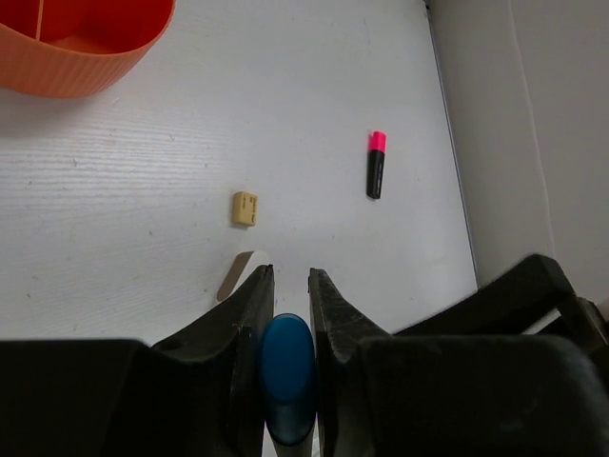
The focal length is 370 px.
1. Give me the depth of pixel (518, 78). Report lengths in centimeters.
75.7 centimeters.
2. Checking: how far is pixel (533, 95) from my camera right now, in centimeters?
74.3 centimeters.
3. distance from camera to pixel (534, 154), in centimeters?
75.7 centimeters.
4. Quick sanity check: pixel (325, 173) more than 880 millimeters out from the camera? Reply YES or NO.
NO.
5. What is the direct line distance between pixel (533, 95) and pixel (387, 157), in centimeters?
38.3 centimeters.
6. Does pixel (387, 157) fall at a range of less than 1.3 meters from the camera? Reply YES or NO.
YES.
